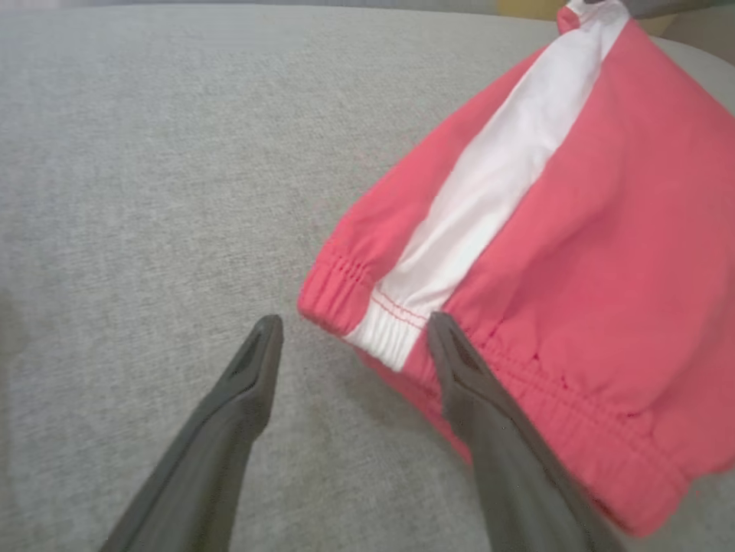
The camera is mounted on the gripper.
How far back from the lens is the garment at (628, 253)? Answer: Roughly 0.156 m.
Tell me if the spot at pixel (209, 369) is nearer to the camera than 0.06 m. Return a boolean. Answer: False
From the camera, how far is the spot at pixel (104, 34)? Answer: Roughly 0.208 m.
depth of the spot at pixel (282, 469) Answer: Roughly 0.105 m.
Does the spot at pixel (24, 110) appear closer to the camera than the spot at pixel (382, 75) in this picture? Return a boolean. Answer: True
Quick one: the spot at pixel (281, 162) or the spot at pixel (401, 106), which is farther out from the camera? Answer: The spot at pixel (401, 106).
